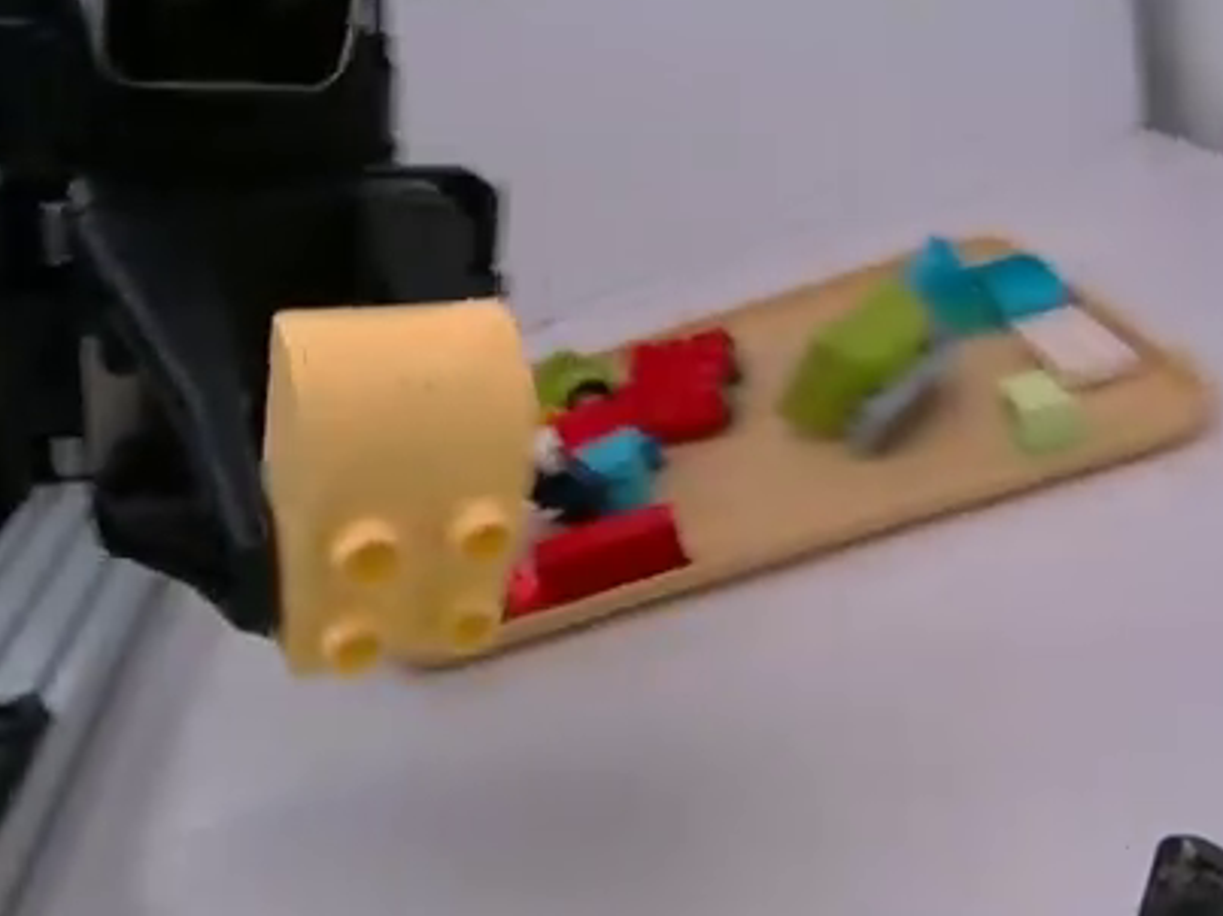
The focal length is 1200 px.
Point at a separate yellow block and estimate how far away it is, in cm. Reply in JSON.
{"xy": [402, 429], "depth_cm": 15.1}
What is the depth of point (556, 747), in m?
0.45
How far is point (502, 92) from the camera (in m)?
0.79
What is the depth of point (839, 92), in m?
0.80
